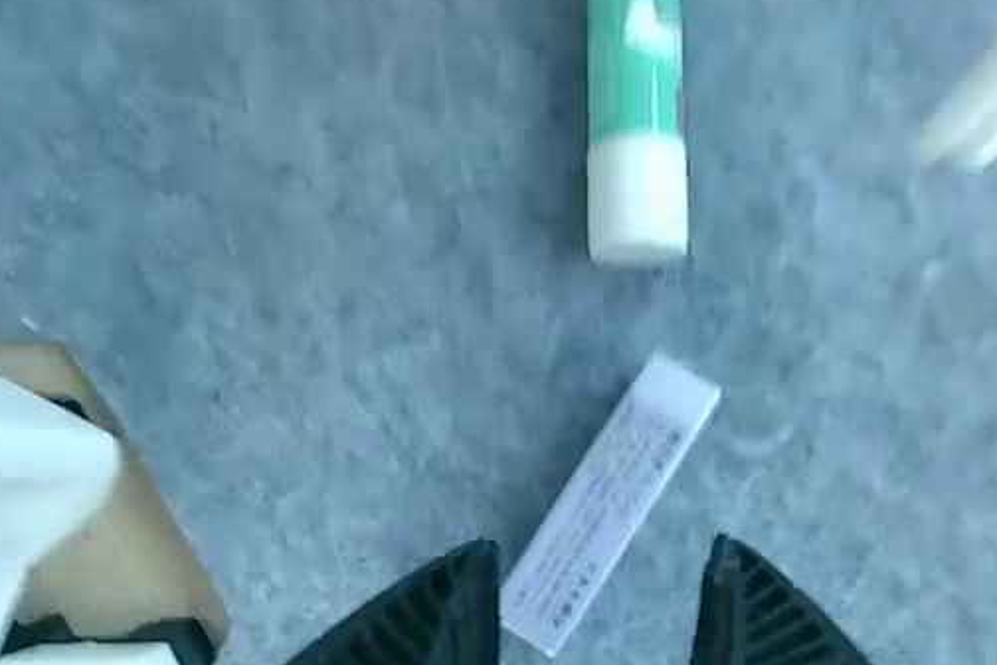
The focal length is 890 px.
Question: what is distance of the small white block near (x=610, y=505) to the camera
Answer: About 16.9 centimetres.

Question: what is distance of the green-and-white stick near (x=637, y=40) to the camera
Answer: About 17.8 centimetres.

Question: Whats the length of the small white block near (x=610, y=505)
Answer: About 6.0 centimetres.

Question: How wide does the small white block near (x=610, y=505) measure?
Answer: About 1.6 centimetres.

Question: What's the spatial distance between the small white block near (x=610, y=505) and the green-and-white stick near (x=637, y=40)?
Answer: About 9.2 centimetres.

